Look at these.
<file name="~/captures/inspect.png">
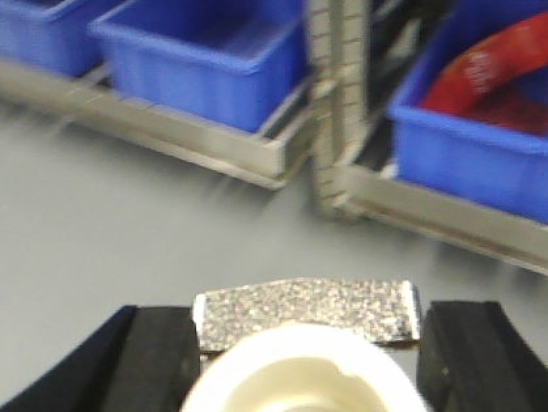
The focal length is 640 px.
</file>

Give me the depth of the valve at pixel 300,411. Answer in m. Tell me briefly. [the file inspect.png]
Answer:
0.12 meters or so.
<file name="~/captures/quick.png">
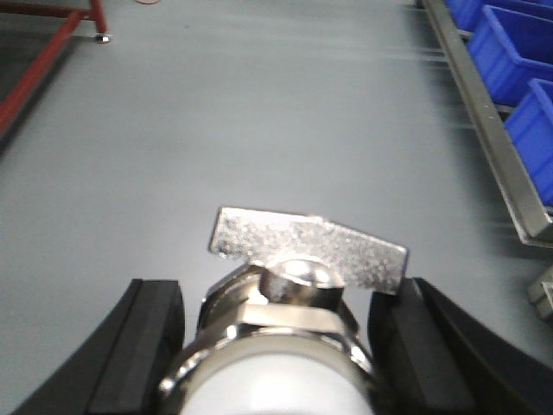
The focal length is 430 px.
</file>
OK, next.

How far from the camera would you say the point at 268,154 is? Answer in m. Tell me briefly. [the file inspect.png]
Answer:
About 1.30 meters.
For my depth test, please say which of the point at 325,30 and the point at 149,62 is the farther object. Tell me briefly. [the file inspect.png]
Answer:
I'd go with the point at 149,62.
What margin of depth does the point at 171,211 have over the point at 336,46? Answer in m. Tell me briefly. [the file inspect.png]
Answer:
0.32 meters behind.
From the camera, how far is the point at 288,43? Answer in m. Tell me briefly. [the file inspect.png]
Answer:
Maybe 1.22 meters.
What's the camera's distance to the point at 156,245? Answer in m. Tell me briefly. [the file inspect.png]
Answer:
1.40 meters from the camera.
